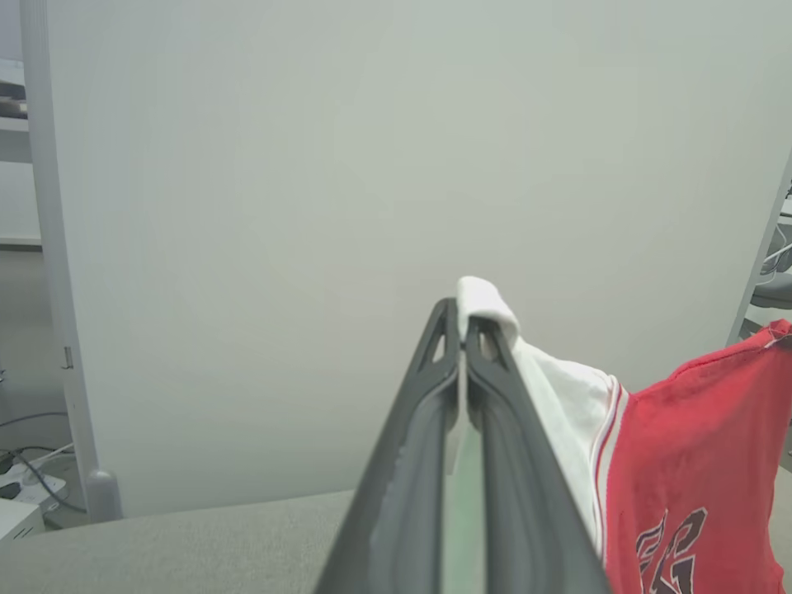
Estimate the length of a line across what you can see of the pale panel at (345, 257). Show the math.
Actual size ≈ 116.7 cm
Edge pixels: (69, 257), (756, 257)
Size in pixels = 756 - 69 = 687 px
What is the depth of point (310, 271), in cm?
59.0
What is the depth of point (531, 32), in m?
0.57
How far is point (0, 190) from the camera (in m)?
2.25
